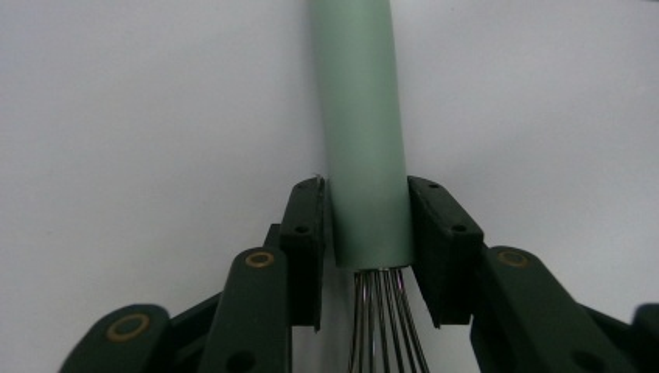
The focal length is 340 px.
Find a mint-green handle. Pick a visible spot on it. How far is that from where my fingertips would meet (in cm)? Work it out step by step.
Where the fingertips would meet: pixel (358, 209), depth: about 11.4 cm
Mint-green handle: pixel (353, 33), depth: about 8.4 cm
Forward = object depth - fingertip depth = 8.4 - 11.4 = -3.0 cm
Right of the fingertips: about -0.4 cm
Down from the fingertips: about -4.6 cm
Straight-line distance = sqrt(forward^2 + right^2 + down^2) = sqrt((-3.0)^2 + (-0.4)^2 + (-4.6)^2) = 5.5 cm
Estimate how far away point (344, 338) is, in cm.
10.2
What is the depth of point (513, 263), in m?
0.07
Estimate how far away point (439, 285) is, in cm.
7.7
